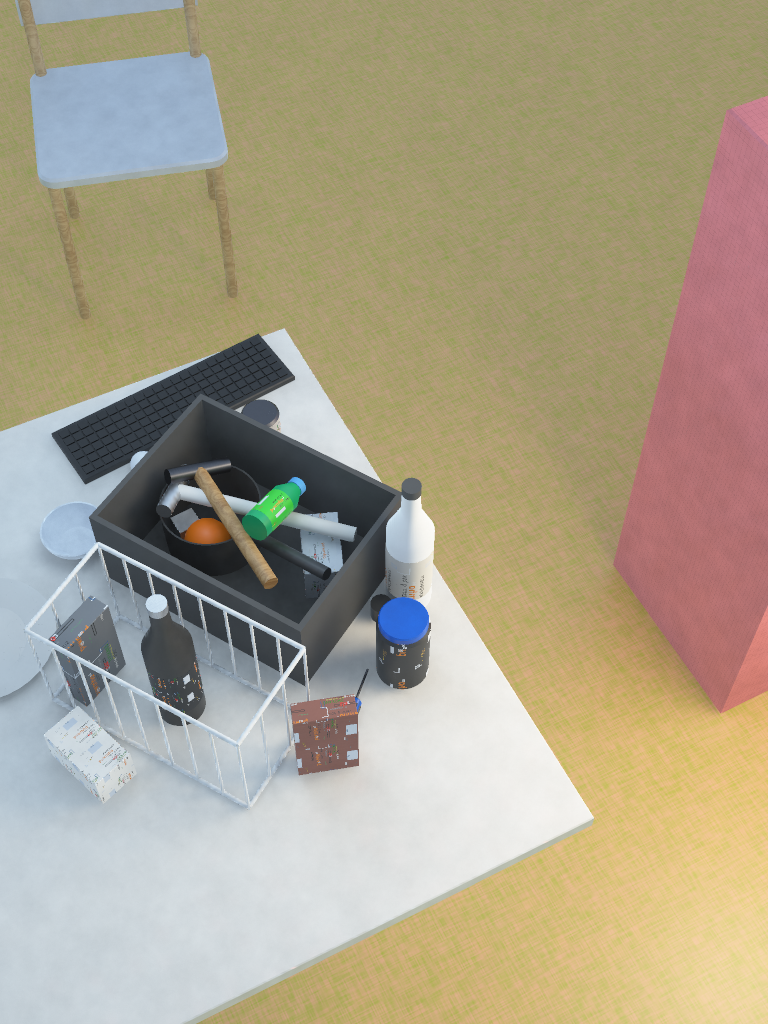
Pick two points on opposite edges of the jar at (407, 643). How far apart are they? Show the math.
Physical size ≈ 8.1 cm
Edge pixels: (376, 643), (429, 643)
Size in pixels = 429 - 376 = 53 px
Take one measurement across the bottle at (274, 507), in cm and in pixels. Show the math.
Physical size ≈ 4.6 cm
Edge pixels: (264, 497), (285, 517)
Size in pixels = √((285 - 264)² + (517 - 497)²) = 29 px
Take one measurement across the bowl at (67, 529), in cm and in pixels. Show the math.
Physical size ≈ 9.5 cm
Edge pixels: (67, 558), (68, 503)
Size in pixels = √((68 - 67)² + (558 - 503)²) = 55 px
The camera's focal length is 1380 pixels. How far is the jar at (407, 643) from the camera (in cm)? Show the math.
Depth = focal length × physical size / size in pixels = 1380 × 8.1 / 53 = 210.9 cm
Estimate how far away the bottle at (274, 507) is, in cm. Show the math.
Depth = focal length × physical size / size in pixels = 1380 × 4.6 / 29 = 218.9 cm
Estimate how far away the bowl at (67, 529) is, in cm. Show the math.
Depth = focal length × physical size / size in pixels = 1380 × 9.5 / 55 = 238.4 cm
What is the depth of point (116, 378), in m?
3.405
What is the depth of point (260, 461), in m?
2.356
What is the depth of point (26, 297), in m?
3.566
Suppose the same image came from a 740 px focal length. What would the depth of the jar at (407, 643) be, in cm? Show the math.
Depth = focal length × physical size / size in pixels = 740 × 8.1 / 53 = 113.1 cm
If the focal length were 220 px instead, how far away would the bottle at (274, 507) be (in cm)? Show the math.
Depth = focal length × physical size / size in pixels = 220 × 4.6 / 29 = 34.9 cm
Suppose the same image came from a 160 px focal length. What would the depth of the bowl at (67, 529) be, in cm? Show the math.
Depth = focal length × physical size / size in pixels = 160 × 9.5 / 55 = 27.6 cm
